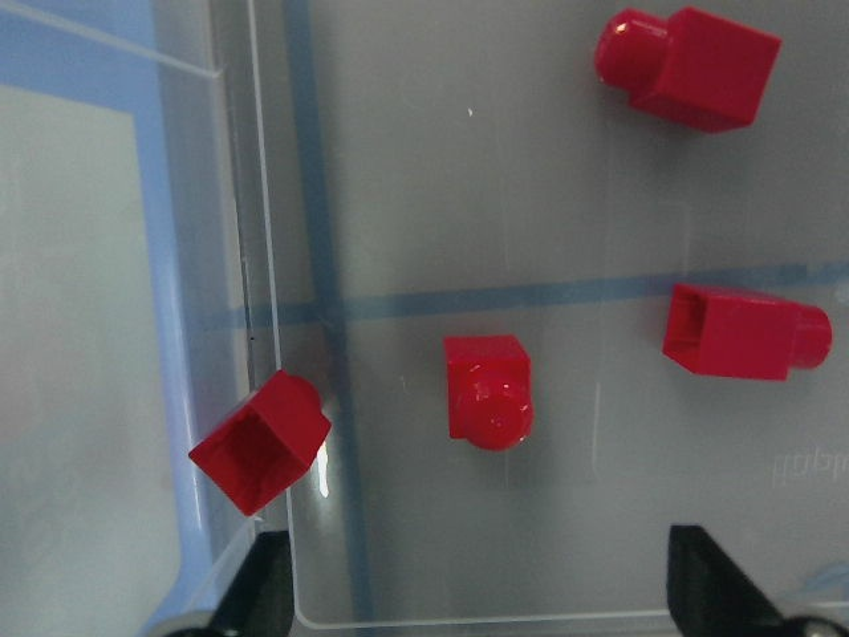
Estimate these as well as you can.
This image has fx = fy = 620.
How far should I advance the hand so its fingertips are level with the red block at (694,69)? 70 mm
how far left or right do the fingers have to go to be in line with the red block at (694,69) Right: 79 mm
In the wrist camera, up or down from the end effector centerline, how far is the red block at (694,69)? Up: 138 mm
